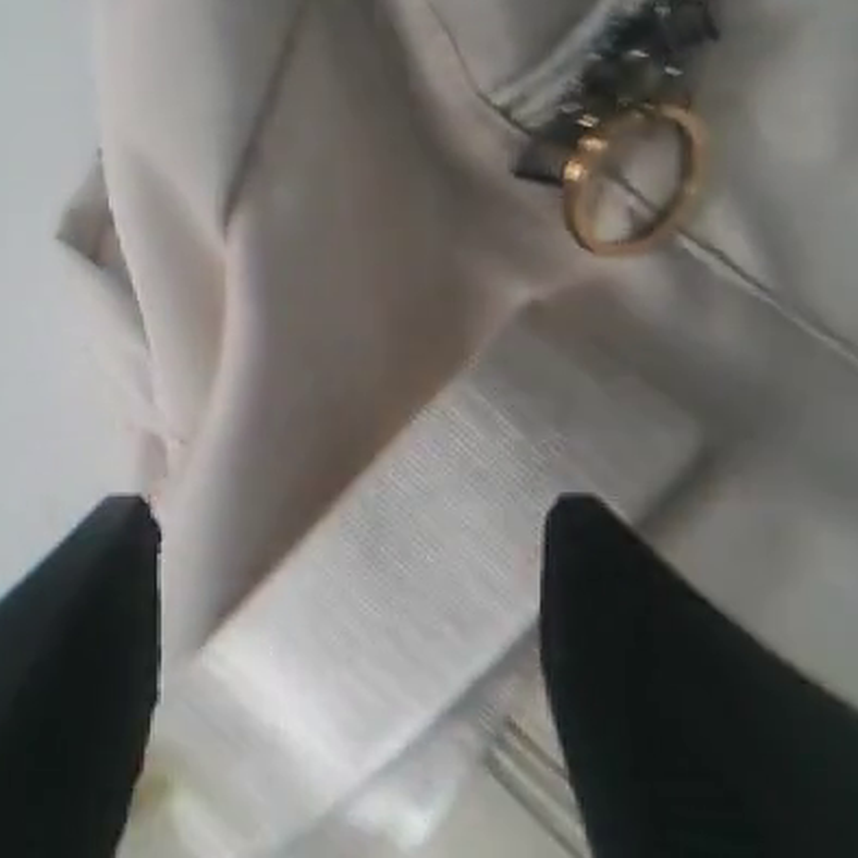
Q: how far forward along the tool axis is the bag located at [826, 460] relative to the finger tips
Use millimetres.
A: About 88 millimetres
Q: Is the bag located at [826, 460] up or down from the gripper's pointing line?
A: Down
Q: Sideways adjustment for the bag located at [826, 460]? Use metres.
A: 0.095 metres to the right
